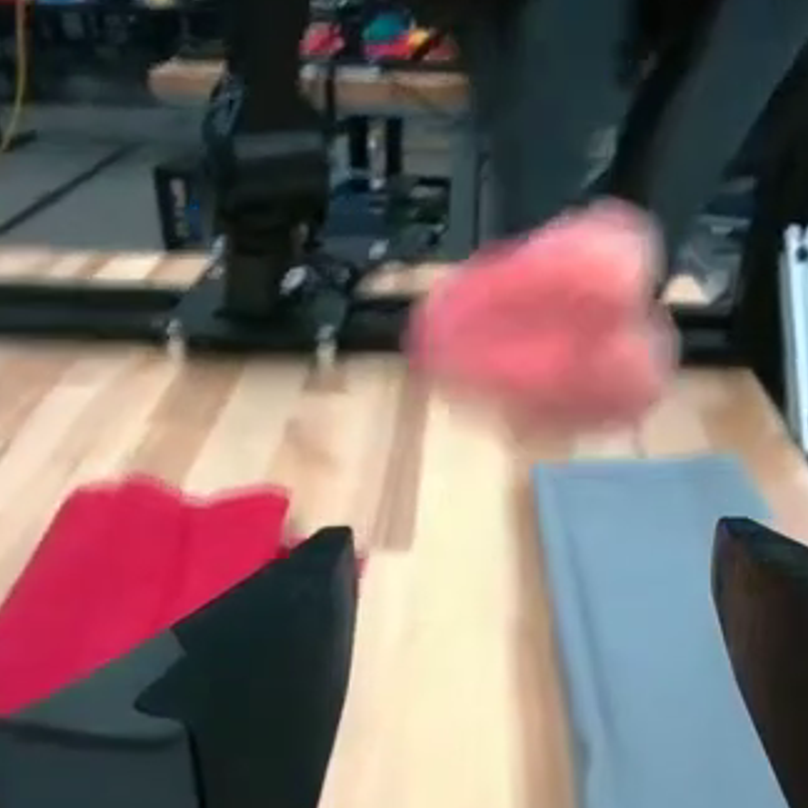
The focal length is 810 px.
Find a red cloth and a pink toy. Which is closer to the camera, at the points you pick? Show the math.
Red cloth: at (145, 549), depth ≈ 38.3 cm
Pink toy: at (539, 330), depth ≈ 9.2 cm
Compare the depths: 9.2 < 38.3
Answer: pink toy
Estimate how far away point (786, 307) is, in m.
0.532
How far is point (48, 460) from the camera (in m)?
0.464
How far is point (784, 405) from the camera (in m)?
0.531
